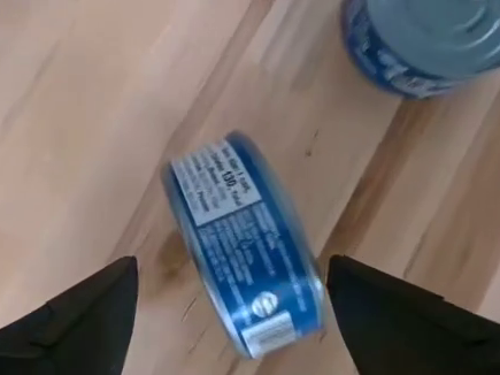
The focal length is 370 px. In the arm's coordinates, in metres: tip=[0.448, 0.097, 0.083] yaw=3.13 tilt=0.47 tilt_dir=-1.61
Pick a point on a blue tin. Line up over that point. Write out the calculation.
Blue tin: at (245, 245)
Where the gripper would land: (238, 270)
Offset right in the image ~ 0.002 m
Offset up in the image ~ 0.008 m
Image right, in the arm's axes = (cos(yaw), sin(yaw)) = (cos(3.13), sin(3.13)) = (-1.000, 0.012)
Image up, in the arm's axes = (-sin(yaw), cos(yaw)) = (-0.012, -1.000)
Move = offset right * image right + offset up * image up = 0.002 * (-1.000, 0.012) + 0.008 * (-0.012, -1.000) = (-0.002, -0.008) m
Target = tip + move = (0.448, 0.097) + (-0.002, -0.008) = (0.446, 0.089) m
Length of the move = sqrt((-0.002)**2 + (-0.008)**2) = 0.008 m
Lined up already (within 0.02 m)? 0.008 < 0.02, so yes
